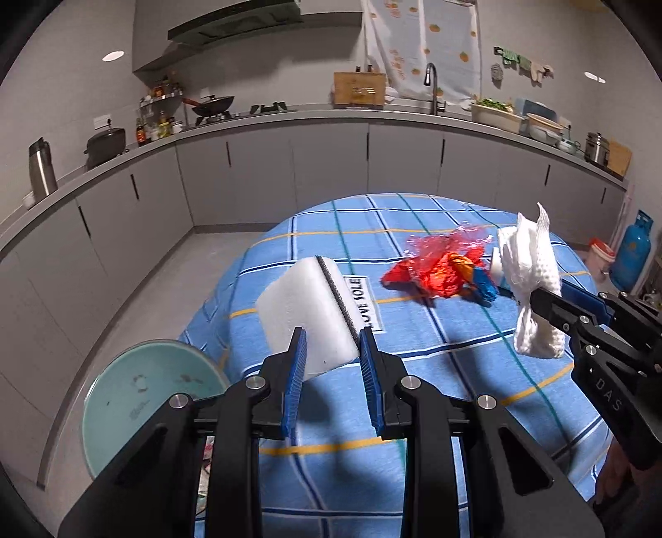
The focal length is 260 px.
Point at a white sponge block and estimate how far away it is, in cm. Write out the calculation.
Location: (302, 297)
Endpoints: (289, 268), (331, 369)
Span in the image = √((331 − 289)² + (369 − 268)²) = 109 px
Physical span ≈ 5.5 cm
Distance = focal length × physical span ÷ span in the image = 260 × 5.5 ÷ 109 = 13.1 cm
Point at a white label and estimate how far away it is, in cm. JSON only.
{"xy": [359, 284], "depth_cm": 31.7}
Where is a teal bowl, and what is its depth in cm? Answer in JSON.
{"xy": [152, 371], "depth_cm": 26.7}
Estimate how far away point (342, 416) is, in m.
0.177
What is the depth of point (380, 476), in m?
0.136
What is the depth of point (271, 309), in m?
0.141
